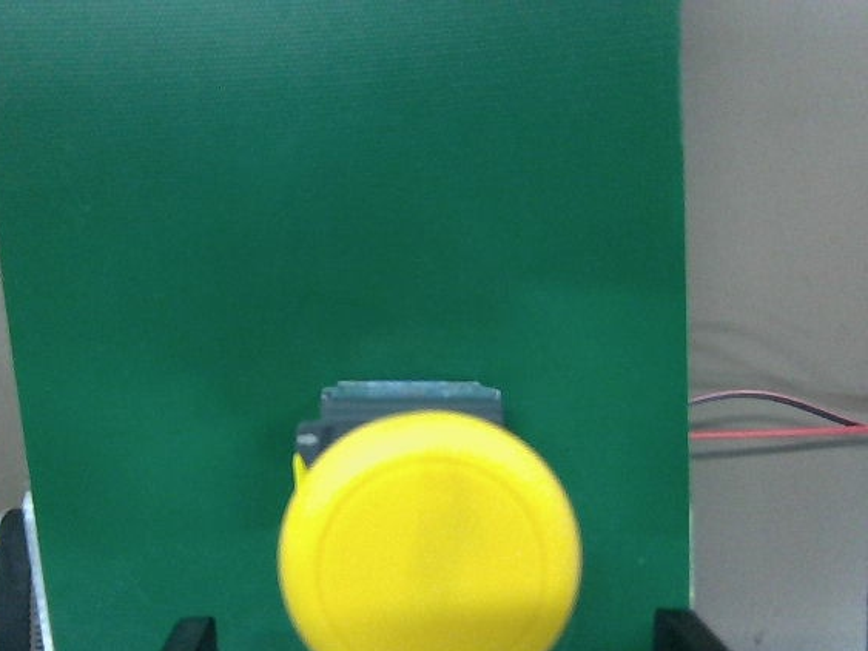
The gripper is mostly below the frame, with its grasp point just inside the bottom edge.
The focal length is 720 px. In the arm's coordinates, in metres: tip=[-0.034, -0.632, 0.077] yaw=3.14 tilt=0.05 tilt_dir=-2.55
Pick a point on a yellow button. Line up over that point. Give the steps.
Yellow button: pixel (429, 557)
Where the gripper would land: (430, 628)
Error right in the image: about -0.002 m
Error up in the image: about 0.025 m
Image right, in the arm's axes = (cos(yaw), sin(yaw)) = (cos(3.14), sin(3.14)) = (-1.000, 0.002)
Image up, in the arm's axes = (-sin(yaw), cos(yaw)) = (-0.002, -1.000)
Move = error right * image right + error up * image up = -0.002 * (-1.000, 0.002) + 0.025 * (-0.002, -1.000) = (0.002, -0.025) m
Target = tip + move = (-0.034, -0.632) + (0.002, -0.025) = (-0.032, -0.657) m
Length of the move = sqrt(0.002^2 + (-0.025)^2) = 0.025 m
Lined up to begin with (within 0.02 m)? 0.025 >= 0.02, so no
